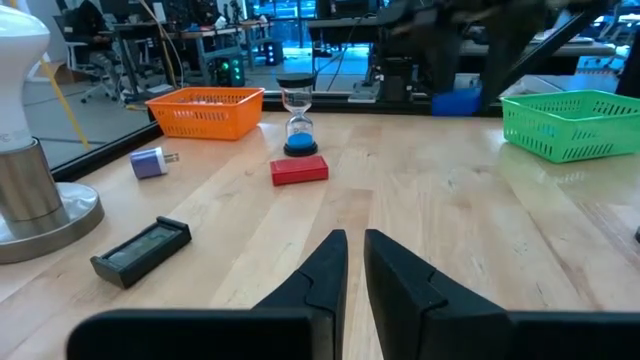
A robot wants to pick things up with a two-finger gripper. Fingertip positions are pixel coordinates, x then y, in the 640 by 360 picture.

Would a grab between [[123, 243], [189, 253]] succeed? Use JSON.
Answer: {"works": true}

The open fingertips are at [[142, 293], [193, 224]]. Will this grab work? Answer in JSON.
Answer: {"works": false, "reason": "slips"}

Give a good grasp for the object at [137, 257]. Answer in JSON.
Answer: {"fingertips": [[127, 236], [180, 264]]}

